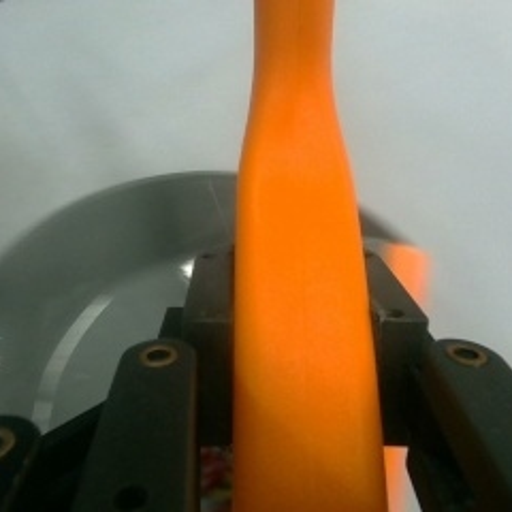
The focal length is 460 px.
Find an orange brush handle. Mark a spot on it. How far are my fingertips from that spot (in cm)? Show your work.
Where the fingertips would meet: pixel (278, 291), depth ≈ 11.2 cm
Orange brush handle: pixel (308, 419), depth ≈ 7.0 cm
Forward = object depth − fingertip depth = 7.0 − 11.2 = -4.2 cm
Right of the fingertips ≈ 0.1 cm
Down from the fingertips ≈ 1.6 cm
Straight-line distance = √(forward² + right² + down²) = √((-4.2)² + 0.1² + 1.6²) = 4.5 cm
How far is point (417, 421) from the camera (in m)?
0.076
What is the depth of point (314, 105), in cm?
9.4
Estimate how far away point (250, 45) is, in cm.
26.9
